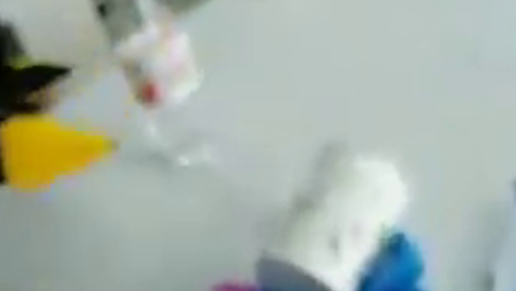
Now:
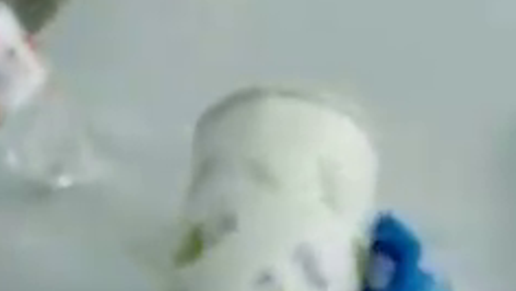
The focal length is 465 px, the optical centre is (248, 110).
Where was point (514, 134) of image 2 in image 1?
[487, 207]
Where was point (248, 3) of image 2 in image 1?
[344, 66]
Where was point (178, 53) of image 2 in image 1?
[285, 89]
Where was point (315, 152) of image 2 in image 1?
[371, 182]
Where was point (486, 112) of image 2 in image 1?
[475, 190]
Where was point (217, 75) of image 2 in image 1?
[312, 115]
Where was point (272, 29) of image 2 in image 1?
[357, 93]
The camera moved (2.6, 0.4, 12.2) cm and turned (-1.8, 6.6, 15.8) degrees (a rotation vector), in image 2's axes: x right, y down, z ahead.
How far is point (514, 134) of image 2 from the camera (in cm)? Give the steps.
Same point in image 1: (487, 207)
Lens distortion: too large to triangulate
Depth ~ 16.7 cm
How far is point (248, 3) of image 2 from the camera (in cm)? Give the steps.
Same point in image 1: (344, 66)
Lens distortion: small
Without the rotation = (344, 66) rotated by (1.8, -6.6, -15.8) degrees = (273, 35)
Shift in y = 35 - 3 = 32 px
Pixels from centre = 35 - 110 = -75 px
Depth = (focal length * move down - pixels from centre * move ahead) / shift = (465 * 0.4 - (-75) * 12.2) / 32 = (186 - (-915)) / 32 = 1101 / 32 = 34.4 cm
